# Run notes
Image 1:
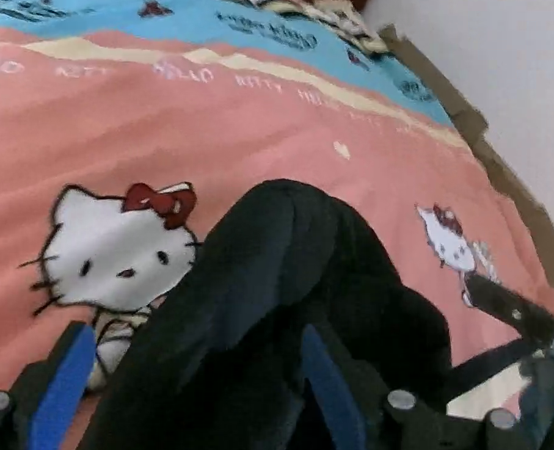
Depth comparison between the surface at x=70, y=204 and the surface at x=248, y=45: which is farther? surface at x=248, y=45
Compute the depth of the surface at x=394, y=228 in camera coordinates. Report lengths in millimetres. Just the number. 526
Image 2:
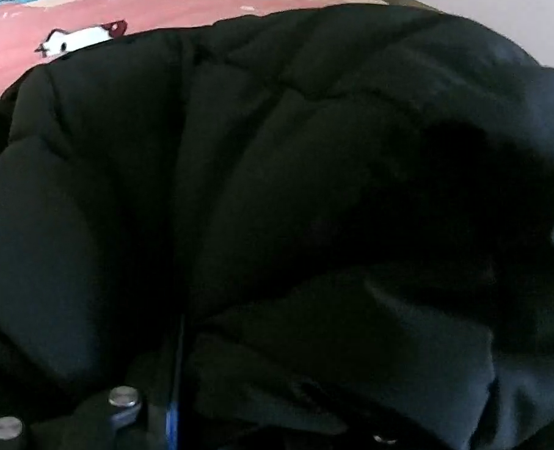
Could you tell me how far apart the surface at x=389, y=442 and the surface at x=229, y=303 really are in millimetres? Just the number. 51
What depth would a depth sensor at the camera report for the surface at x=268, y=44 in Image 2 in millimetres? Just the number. 133
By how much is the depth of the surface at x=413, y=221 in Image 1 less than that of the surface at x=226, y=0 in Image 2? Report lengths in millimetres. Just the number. 153
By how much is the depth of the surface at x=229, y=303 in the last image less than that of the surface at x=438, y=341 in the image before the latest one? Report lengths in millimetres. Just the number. 205
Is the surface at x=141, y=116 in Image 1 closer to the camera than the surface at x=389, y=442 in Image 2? no
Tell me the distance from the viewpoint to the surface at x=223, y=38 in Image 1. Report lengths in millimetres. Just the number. 619
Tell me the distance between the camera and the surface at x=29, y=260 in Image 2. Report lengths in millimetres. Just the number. 91
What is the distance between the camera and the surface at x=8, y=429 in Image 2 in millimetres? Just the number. 55
